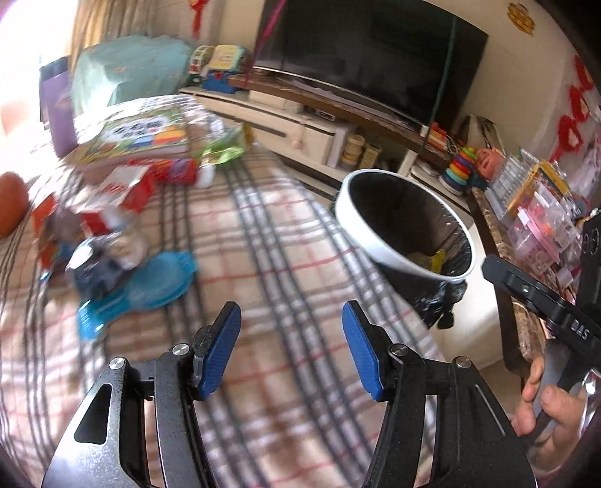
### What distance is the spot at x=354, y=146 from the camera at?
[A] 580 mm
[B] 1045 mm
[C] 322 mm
[B]

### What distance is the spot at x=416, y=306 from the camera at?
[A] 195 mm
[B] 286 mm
[A]

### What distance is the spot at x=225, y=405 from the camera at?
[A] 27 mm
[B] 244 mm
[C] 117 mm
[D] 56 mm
[C]

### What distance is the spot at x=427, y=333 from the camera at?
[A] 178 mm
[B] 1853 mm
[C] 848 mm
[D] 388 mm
[A]

